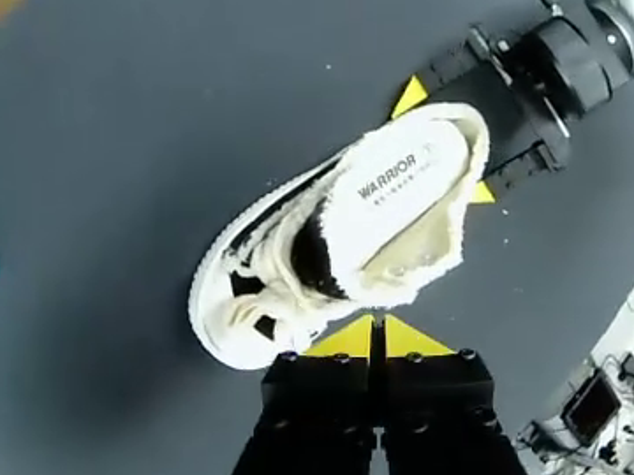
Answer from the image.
What is the true 3D distance from the spot at pixel (293,16) to the spot at pixel (300,159)?
Options: 74 millimeters | 126 millimeters
126 millimeters
Depth reading at the spot at pixel (486,106)?
Options: 301 millimeters | 163 millimeters
301 millimeters
Depth comparison between the spot at pixel (300,159) and the spot at pixel (243,349): which is farther?
Options: the spot at pixel (300,159) | the spot at pixel (243,349)
the spot at pixel (300,159)
camera to the spot at pixel (173,241) distance pls
Options: 275 millimeters | 460 millimeters | 164 millimeters
275 millimeters
